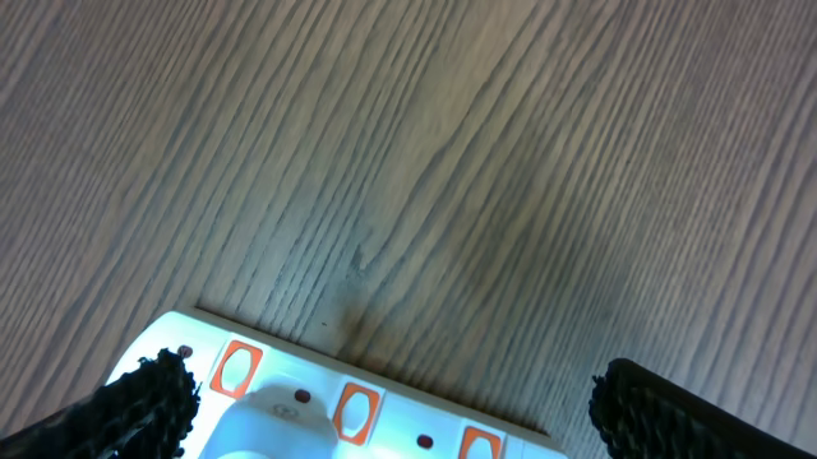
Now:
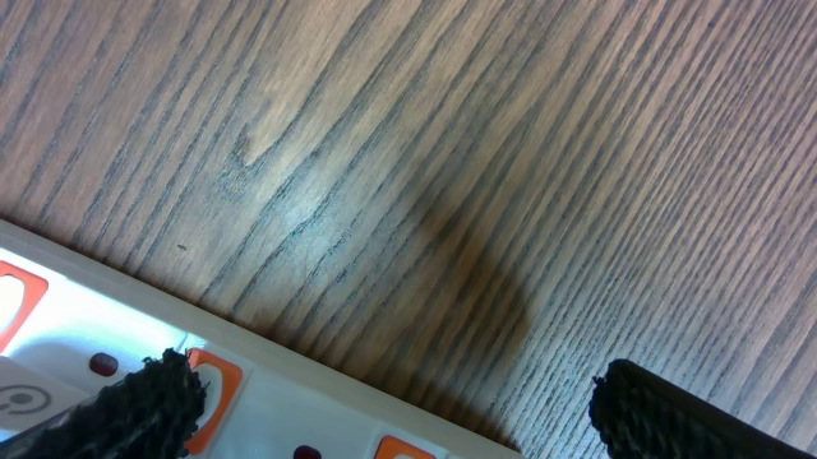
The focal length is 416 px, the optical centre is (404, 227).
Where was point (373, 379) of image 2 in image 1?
[452, 395]
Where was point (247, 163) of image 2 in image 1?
[361, 268]
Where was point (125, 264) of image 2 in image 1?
[289, 337]
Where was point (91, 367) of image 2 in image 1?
[295, 397]
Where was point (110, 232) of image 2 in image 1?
[279, 317]
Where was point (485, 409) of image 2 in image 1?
[524, 411]
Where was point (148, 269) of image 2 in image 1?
[304, 339]
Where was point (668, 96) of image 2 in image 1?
[609, 206]
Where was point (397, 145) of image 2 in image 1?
[451, 250]
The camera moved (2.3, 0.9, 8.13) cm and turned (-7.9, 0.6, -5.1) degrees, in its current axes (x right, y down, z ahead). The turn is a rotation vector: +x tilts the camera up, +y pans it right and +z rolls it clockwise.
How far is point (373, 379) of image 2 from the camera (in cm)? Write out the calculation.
Match in image 1: (452, 395)
Lens distortion: small
With the camera's turn undone = (452, 395) rotated by (7.9, -0.6, 5.1) degrees = (434, 335)
Parallax in x = 434 - 373 = 61 px
Pixels from centre = 434 - 404 = 30 px
Depth = (focal length * move right - pixels from centre * move ahead) / parallax = (416 * 2.3 - 30 * 8.13) / 61 = (956.8 - 243.9) / 61 = 712.9 / 61 = 11.7 cm
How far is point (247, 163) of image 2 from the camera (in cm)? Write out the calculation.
Match in image 1: (361, 268)
Lens distortion: small
With the camera's turn undone = (361, 268) rotated by (7.9, -0.6, 5.1) degrees = (356, 206)
Parallax in x = 356 - 247 = 109 px
Pixels from centre = 356 - 404 = -48 px
Depth = (focal length * move right - pixels from centre * move ahead) / parallax = (416 * 2.3 - (-48) * 8.13) / 109 = (956.8 - (-390.24)) / 109 = 1347.04 / 109 = 12.4 cm
